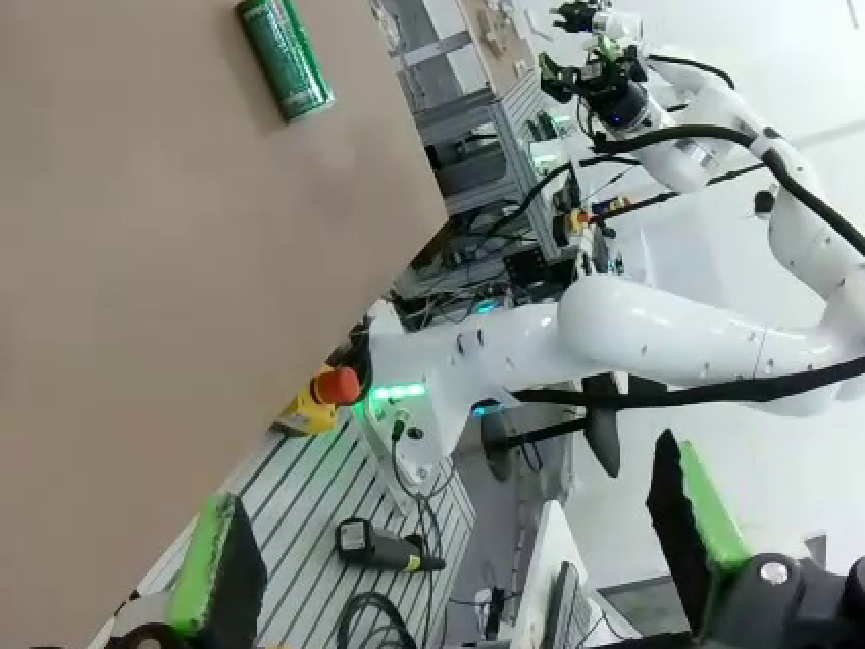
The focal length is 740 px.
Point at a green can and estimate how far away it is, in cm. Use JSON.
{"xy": [272, 25], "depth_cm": 67.1}
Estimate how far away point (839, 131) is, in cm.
384.1
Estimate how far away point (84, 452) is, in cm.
39.3
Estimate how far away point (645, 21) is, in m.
3.948
